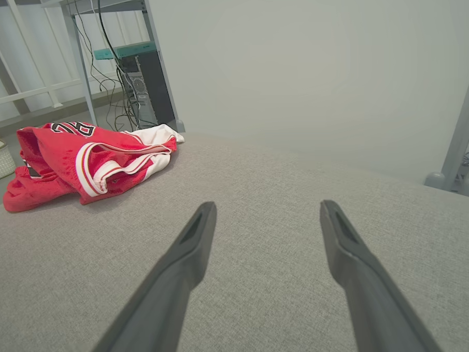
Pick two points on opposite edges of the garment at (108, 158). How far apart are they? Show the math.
True span ≈ 26.9 cm
Endpoints: (16, 169), (173, 151)
Span in the image = √((173 − 16)² + (169 − 151)²) = 158 px
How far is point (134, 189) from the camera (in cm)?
36.5
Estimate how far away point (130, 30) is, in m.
2.397
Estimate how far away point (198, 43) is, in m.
0.809
